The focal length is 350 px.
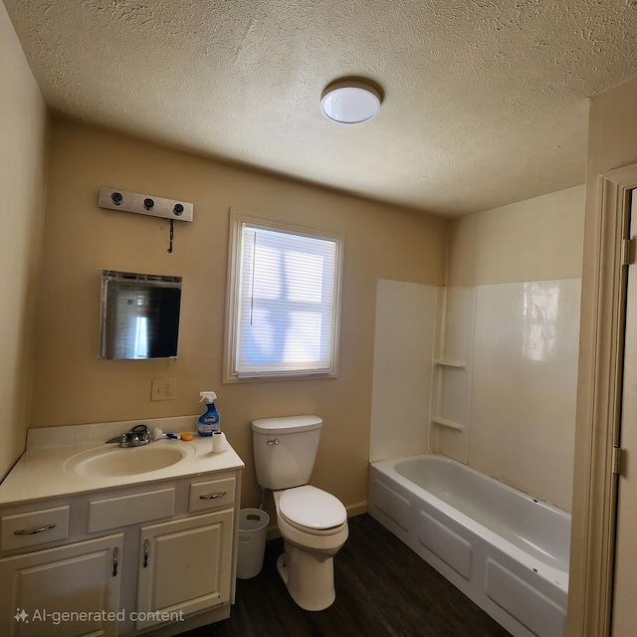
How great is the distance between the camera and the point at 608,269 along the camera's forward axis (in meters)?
1.28

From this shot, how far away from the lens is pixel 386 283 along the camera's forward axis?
2.73 m

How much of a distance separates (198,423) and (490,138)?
2.16 metres

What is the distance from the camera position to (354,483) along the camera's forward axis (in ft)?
8.68

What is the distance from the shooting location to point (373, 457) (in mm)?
2715

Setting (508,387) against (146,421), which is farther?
(508,387)

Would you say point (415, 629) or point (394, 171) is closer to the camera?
point (415, 629)

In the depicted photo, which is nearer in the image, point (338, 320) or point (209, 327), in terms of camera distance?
point (209, 327)

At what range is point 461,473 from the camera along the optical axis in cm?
273

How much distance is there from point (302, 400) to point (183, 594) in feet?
3.89

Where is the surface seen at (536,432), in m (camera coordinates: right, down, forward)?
(1.45, 0.76, 2.29)

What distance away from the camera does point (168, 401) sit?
1.96 m

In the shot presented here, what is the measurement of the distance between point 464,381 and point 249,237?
6.62 ft

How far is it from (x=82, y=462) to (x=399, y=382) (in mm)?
2144

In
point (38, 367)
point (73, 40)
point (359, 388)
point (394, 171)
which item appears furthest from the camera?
point (359, 388)

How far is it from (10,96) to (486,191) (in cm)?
250

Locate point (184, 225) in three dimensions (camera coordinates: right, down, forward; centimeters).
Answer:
(-77, -54, 199)

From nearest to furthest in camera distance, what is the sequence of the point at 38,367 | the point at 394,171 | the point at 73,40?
1. the point at 73,40
2. the point at 38,367
3. the point at 394,171

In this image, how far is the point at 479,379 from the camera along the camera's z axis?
269 centimetres

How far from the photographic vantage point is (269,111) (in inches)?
61.3

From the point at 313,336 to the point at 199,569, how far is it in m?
1.42

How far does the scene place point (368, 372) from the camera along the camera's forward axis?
8.76 ft

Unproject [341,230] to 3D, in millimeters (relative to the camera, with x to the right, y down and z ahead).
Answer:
(171, -645, 2525)
